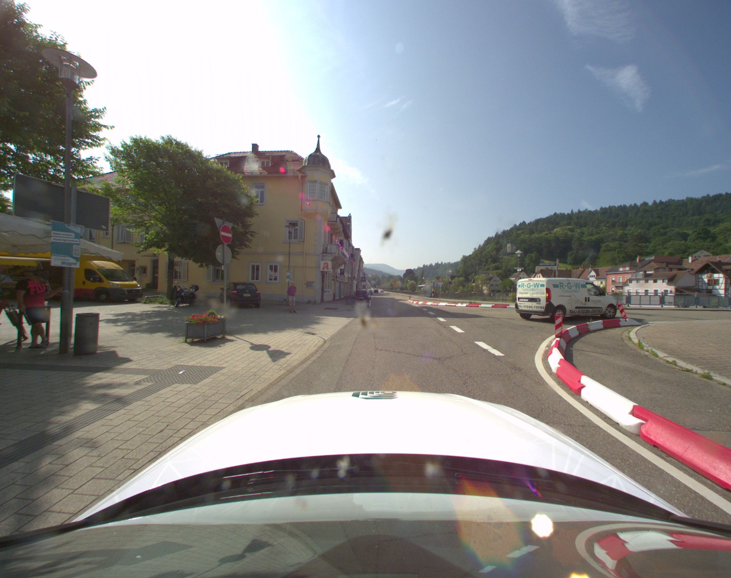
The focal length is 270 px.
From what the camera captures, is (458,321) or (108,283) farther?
(108,283)

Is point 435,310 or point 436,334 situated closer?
point 436,334

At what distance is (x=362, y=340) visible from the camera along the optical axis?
7.90m

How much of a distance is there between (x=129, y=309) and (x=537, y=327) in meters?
18.9

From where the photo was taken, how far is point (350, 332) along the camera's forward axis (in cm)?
923

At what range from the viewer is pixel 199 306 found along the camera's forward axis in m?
16.8

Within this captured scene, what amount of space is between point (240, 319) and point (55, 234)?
696 centimetres

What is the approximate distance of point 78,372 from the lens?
4.42 m

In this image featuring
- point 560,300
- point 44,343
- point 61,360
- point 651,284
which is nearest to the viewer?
point 61,360

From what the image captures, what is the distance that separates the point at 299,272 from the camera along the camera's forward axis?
22551mm

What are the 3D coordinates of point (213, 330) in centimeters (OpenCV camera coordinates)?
(-424, 115, 740)

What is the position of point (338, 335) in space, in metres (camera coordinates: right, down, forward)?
(-1.02, 1.50, 8.63)

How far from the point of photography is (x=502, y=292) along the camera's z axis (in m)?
25.2

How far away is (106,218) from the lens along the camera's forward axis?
813cm

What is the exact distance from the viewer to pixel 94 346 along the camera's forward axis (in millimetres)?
5465

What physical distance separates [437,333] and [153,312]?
13.5 meters

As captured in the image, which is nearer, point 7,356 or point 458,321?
point 7,356

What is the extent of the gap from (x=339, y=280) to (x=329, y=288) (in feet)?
22.9

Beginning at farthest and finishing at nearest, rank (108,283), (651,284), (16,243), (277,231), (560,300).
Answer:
(651,284) > (277,231) > (108,283) > (560,300) > (16,243)

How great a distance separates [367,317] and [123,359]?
9.72 metres

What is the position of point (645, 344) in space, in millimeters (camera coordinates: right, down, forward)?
(6732, 1380, 6689)

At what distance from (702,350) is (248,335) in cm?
1123

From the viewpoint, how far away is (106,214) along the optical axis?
8.14 metres
